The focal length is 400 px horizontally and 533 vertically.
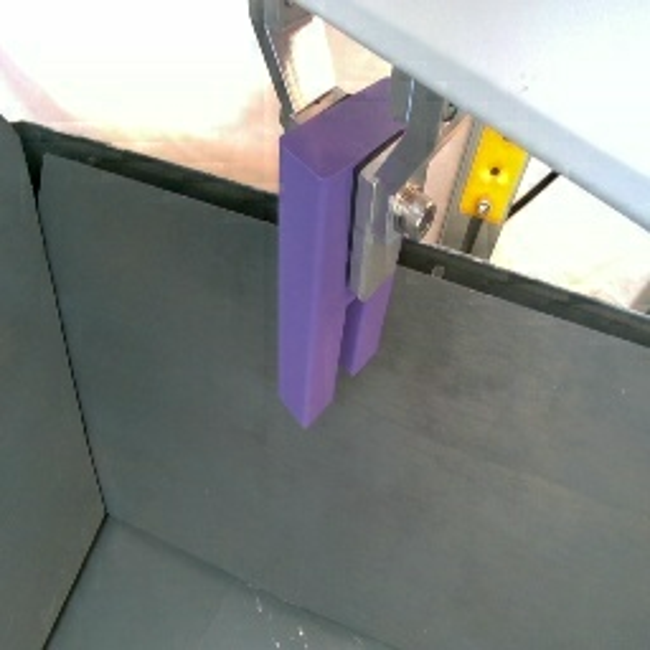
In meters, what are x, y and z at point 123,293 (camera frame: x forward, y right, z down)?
(0.299, -0.147, -0.020)

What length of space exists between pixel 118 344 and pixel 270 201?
0.143 meters

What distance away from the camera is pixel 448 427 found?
26.5 centimetres

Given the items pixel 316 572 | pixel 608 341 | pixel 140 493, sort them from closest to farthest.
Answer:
pixel 608 341 → pixel 316 572 → pixel 140 493

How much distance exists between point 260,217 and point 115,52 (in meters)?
0.199

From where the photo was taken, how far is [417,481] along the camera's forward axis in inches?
10.67

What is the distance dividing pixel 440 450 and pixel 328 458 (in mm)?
76

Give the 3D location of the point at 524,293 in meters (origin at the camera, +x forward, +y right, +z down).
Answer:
(0.265, 0.139, -0.017)

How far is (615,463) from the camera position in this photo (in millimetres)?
250

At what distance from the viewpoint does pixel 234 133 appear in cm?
34.6

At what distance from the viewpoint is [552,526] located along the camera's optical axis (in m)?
0.259

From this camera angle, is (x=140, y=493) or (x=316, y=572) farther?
(x=140, y=493)

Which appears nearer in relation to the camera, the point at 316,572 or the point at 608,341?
the point at 608,341

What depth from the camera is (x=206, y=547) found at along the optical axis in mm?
302

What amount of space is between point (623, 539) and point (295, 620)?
8.88 inches

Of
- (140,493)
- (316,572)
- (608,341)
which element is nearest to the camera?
(608,341)

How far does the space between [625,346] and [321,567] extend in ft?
0.751

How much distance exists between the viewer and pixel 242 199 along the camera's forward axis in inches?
11.50

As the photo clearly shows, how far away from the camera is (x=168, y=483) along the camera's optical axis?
304 millimetres

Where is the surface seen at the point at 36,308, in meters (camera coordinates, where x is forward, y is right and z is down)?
(0.295, -0.210, -0.011)

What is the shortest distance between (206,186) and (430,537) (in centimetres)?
24.7

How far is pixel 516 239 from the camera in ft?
1.085

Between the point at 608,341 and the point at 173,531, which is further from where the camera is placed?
the point at 173,531
